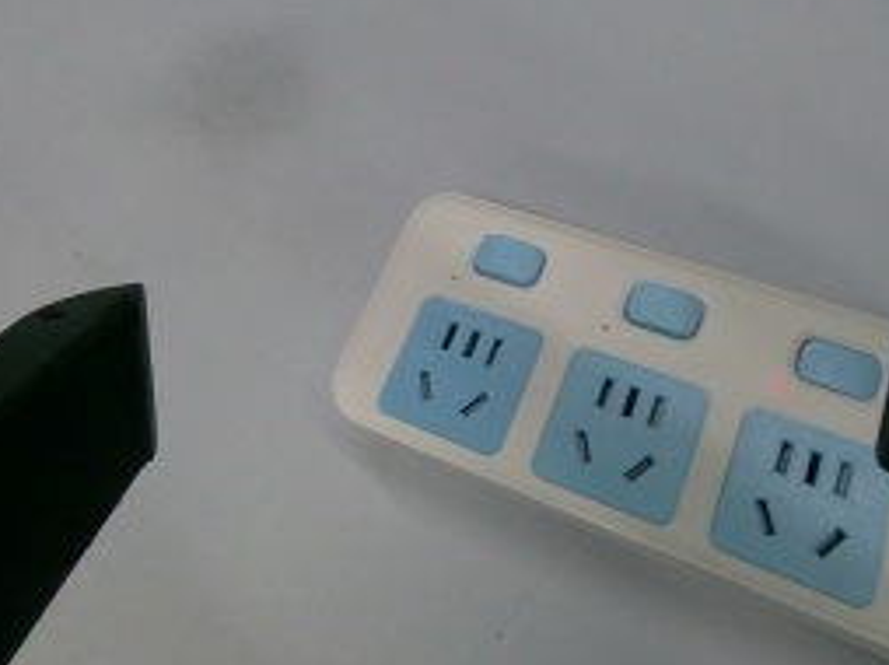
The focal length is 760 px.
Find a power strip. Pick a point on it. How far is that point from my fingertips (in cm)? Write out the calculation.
Where the fingertips would meet: at (496, 296), depth ~ 11.2 cm
Power strip: at (624, 383), depth ~ 18.3 cm
Forward = object depth - fingertip depth = 18.3 - 11.2 = 7.1 cm
Right of the fingertips ~ 3.7 cm
Down from the fingertips ~ 2.5 cm
Distance = sqrt(forward**2 + right**2 + down**2) = sqrt(7.1**2 + 3.7**2 + 2.5**2) = 8.4 cm
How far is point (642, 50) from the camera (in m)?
0.26
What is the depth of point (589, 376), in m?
0.19
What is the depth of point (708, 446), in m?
0.17
